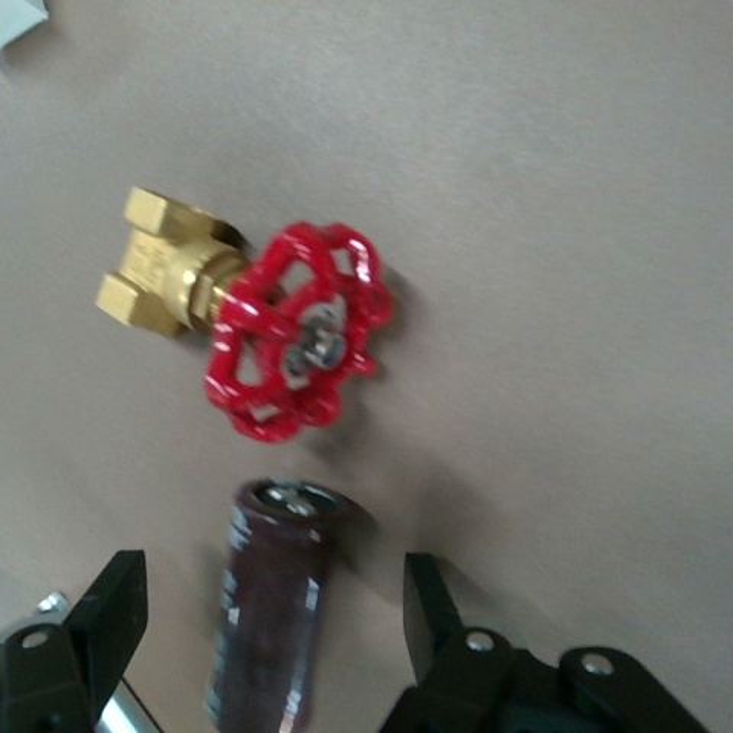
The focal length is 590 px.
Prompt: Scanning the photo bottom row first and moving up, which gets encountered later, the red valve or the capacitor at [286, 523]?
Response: the red valve

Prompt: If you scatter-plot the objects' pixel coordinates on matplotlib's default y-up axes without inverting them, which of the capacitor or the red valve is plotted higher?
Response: the capacitor

